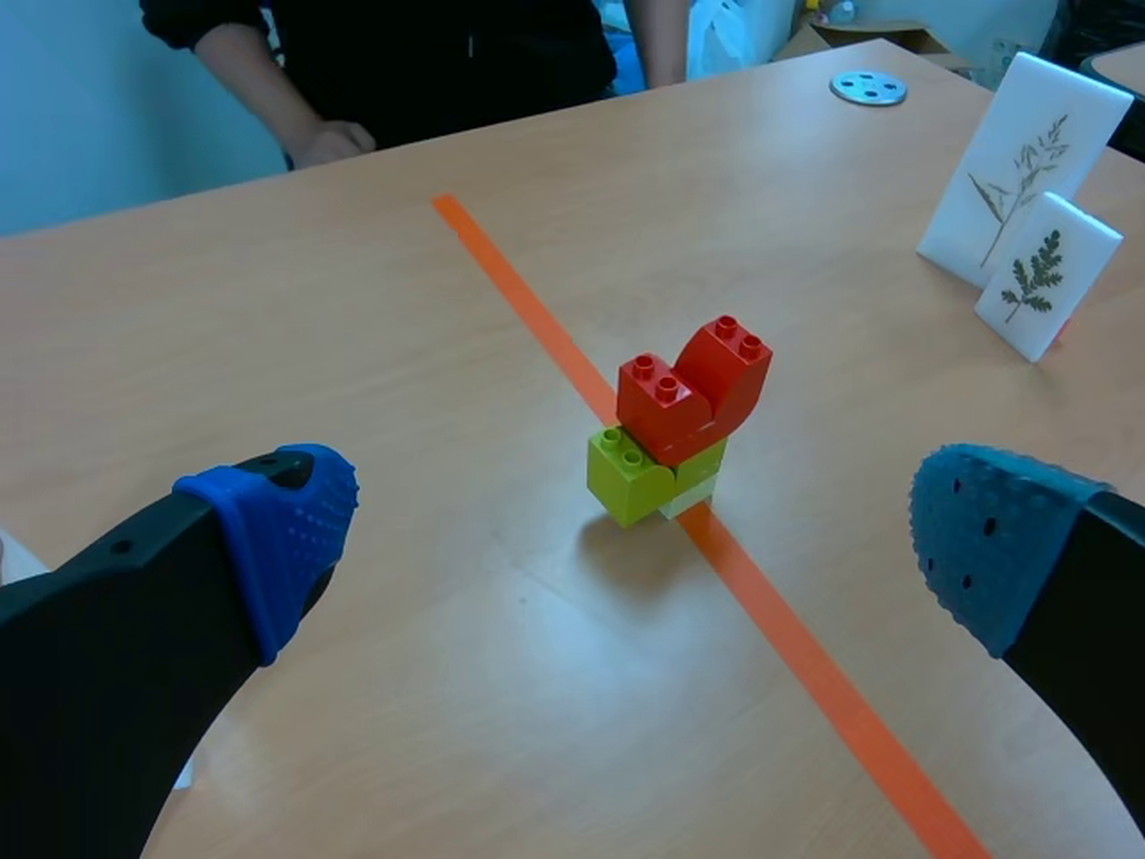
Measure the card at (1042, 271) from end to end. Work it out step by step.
Real size ≈ 9.1 cm
Opposite edges: (1001, 335), (1083, 211)
Apparent size = √((1083 − 1001)² + (335 − 211)²) = 149 px
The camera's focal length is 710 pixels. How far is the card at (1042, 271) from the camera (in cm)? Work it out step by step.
Distance from the camera = focal length × real size / apparent size = 710 × 9.1 / 149 = 43.4 cm
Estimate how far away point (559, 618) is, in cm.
33.5
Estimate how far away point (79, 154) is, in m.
0.84
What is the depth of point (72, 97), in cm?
80.1
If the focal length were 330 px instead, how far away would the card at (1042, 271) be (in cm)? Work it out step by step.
Distance from the camera = focal length × real size / apparent size = 330 × 9.1 / 149 = 20.2 cm
